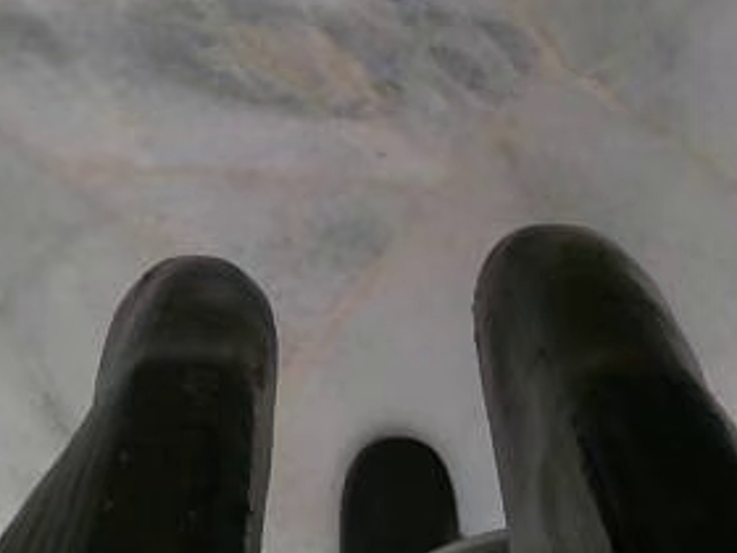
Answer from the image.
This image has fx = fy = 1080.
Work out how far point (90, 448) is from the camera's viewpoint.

Its depth is about 0.071 metres.

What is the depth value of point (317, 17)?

About 0.690 metres from the camera.

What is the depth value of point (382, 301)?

Maybe 0.672 metres.

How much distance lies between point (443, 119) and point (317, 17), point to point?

Close to 0.106 metres.

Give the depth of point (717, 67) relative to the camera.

Approximately 0.705 metres.

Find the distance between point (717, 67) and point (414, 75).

About 0.198 metres.

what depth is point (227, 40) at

0.684 metres or so.

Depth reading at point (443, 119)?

It's roughly 0.687 metres from the lens.

